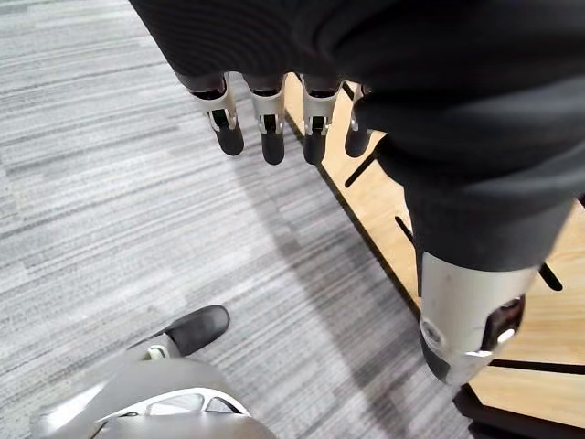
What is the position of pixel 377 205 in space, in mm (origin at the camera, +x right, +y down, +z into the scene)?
(172, -51, 619)

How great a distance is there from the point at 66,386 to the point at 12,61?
2.417 ft

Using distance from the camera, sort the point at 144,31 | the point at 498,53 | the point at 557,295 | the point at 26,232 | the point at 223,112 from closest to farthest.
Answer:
1. the point at 498,53
2. the point at 223,112
3. the point at 557,295
4. the point at 26,232
5. the point at 144,31

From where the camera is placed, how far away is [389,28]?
1.93 inches

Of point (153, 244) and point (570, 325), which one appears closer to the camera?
point (570, 325)

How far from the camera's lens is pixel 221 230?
2.099 ft

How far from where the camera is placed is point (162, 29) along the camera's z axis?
0.232 ft

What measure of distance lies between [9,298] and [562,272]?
0.881 m

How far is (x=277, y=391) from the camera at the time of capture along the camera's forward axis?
0.564 meters

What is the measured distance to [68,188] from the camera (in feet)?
1.905

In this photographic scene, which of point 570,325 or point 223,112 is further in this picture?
point 570,325

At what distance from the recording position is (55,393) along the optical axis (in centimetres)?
46.7

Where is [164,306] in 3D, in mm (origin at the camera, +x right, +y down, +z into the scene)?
(-272, 158, 555)

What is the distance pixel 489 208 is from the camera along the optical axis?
60mm

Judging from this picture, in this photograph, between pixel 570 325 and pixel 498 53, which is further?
pixel 570 325

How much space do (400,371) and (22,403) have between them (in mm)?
726

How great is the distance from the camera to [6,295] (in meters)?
0.492

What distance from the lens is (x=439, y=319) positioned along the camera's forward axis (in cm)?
9.4

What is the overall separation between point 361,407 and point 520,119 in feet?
2.266

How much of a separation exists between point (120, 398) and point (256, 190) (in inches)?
21.16

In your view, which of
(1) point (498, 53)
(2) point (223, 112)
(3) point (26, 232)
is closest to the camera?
(1) point (498, 53)

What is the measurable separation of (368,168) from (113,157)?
0.571m

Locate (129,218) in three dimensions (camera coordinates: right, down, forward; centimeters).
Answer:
(-36.7, -2.1, 59.4)
